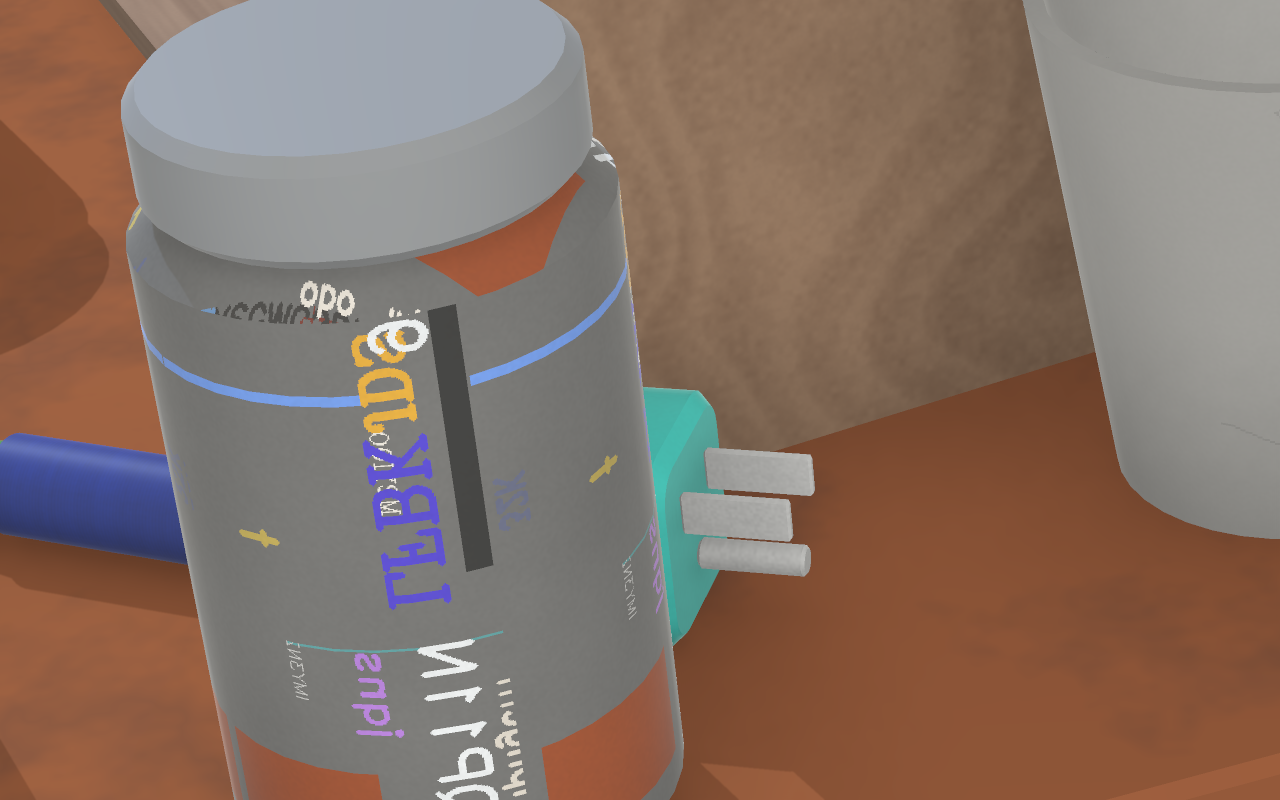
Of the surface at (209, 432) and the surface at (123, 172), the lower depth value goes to the surface at (209, 432).
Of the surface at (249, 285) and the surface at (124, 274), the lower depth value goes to the surface at (249, 285).
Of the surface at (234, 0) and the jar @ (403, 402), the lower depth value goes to the jar @ (403, 402).
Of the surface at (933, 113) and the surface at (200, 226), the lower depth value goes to the surface at (200, 226).
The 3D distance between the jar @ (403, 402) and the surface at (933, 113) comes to 0.155 metres.
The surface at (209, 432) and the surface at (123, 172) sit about 0.260 metres from each other.
